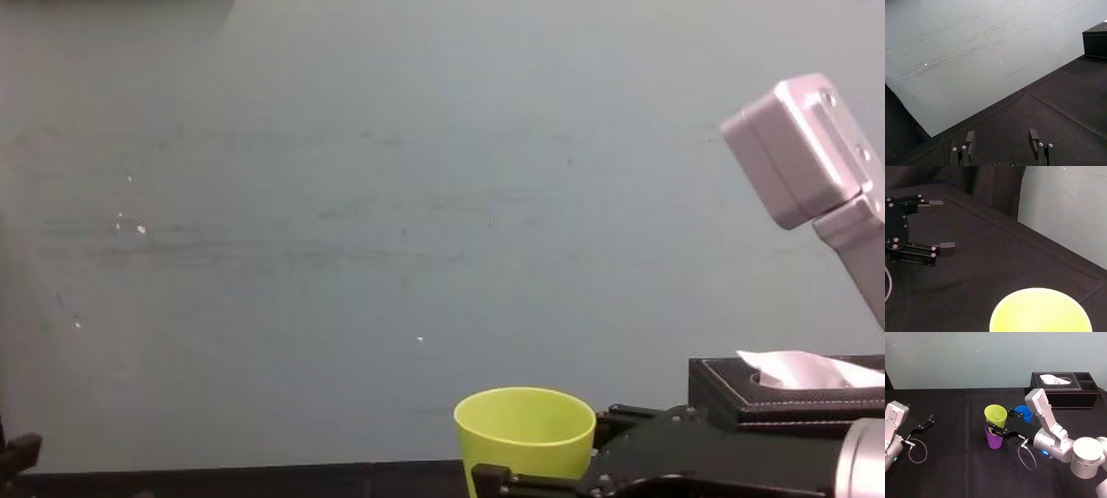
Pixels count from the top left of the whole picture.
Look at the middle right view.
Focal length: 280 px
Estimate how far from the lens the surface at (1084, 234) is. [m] Close to 0.839 m.
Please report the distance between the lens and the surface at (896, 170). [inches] Depth: 30.4 in.
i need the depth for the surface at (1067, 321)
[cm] Depth: 17.0 cm.
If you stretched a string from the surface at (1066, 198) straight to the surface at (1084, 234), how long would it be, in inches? About 5.0 in, straight-line.
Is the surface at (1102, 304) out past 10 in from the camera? yes
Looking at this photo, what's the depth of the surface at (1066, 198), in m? Somewhere near 0.860 m.
